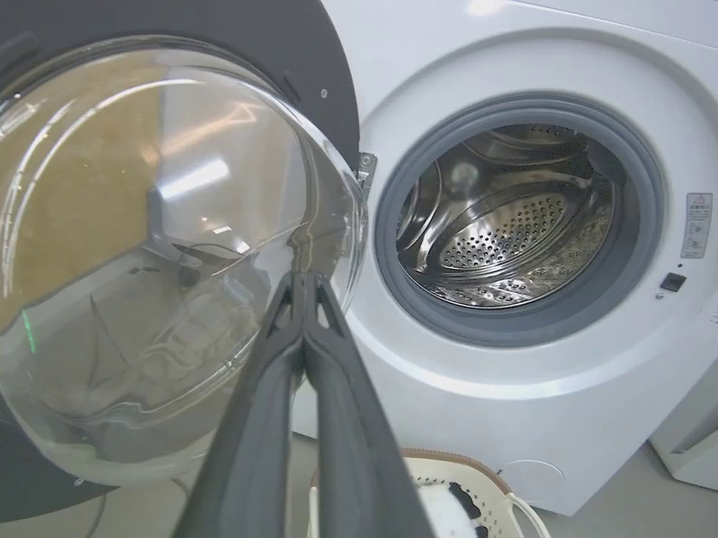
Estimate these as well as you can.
Question: For the surface at <452, 466> and the surface at <674, 82>, how much farther from the camera is the first? Round it.
Answer: About 19 cm

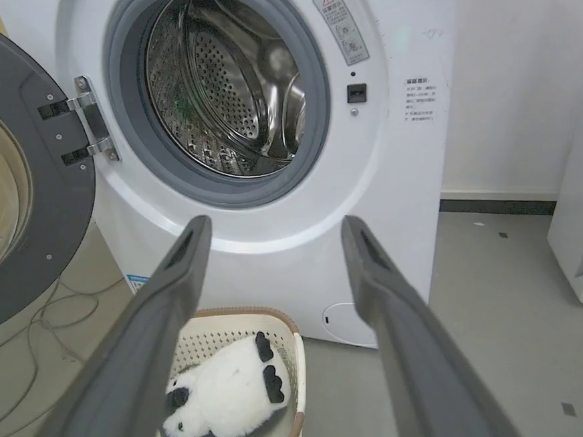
Question: For the surface at <497, 147> and the surface at <388, 103>, how much farther from the camera is the first? Round it.
Answer: About 48 cm

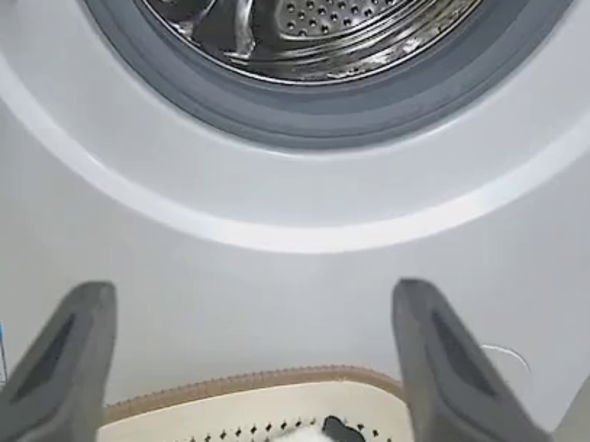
Question: For the surface at <584, 431> and the surface at <380, 273>, how much farther from the camera is the first? Round it.
Answer: About 19 cm

